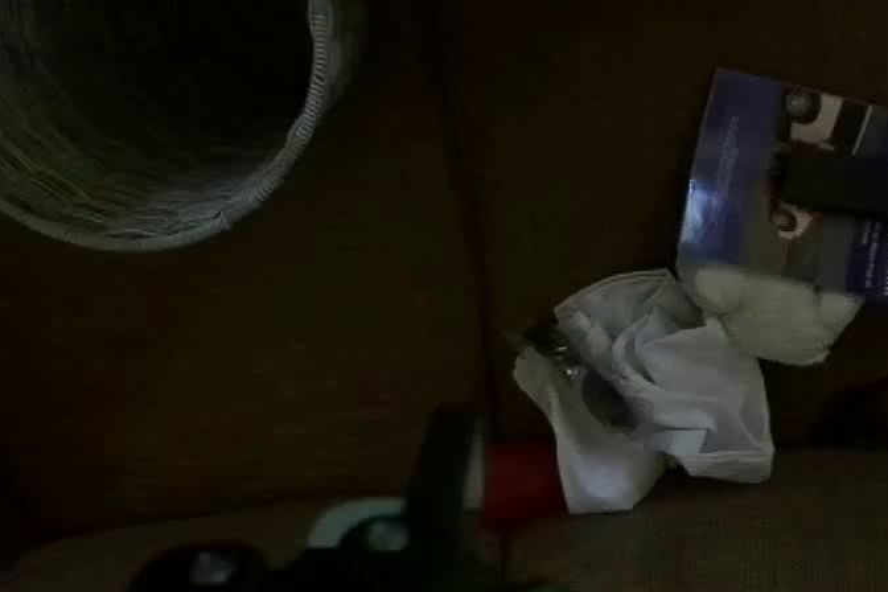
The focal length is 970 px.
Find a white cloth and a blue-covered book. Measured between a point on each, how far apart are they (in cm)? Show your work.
White cloth: pixel (691, 386), depth ~ 82.4 cm
Blue-covered book: pixel (862, 257), depth ~ 79.3 cm
Offset in the image plane ~ 17.3 cm
Depth offset = 82.4 - 79.3 = 3.1 cm
Distance = sqrt(offset in the image plane**2 + depth offset**2) = sqrt(17.3**2 + 3.1**2) = 17.6 cm
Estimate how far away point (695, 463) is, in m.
0.82
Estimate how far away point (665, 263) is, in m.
0.85
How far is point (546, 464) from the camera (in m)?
0.90
